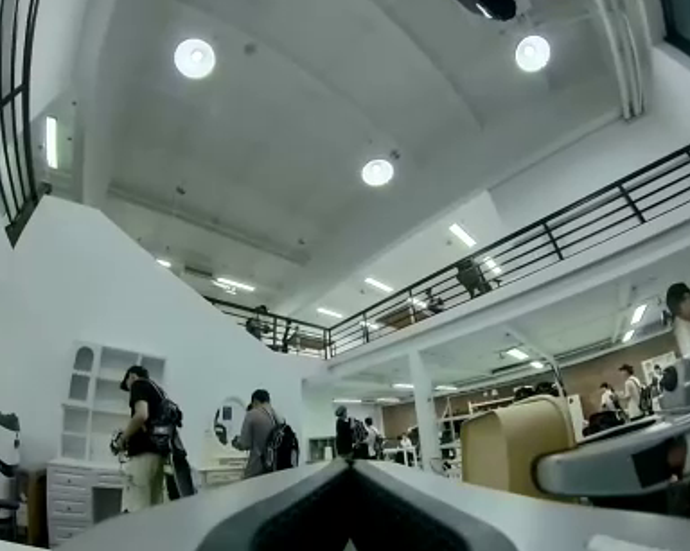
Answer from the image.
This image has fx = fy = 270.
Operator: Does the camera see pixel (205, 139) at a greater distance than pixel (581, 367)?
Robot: No.
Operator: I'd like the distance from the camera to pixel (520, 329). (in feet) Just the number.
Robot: 13.3
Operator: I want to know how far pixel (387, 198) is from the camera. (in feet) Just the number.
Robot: 19.1
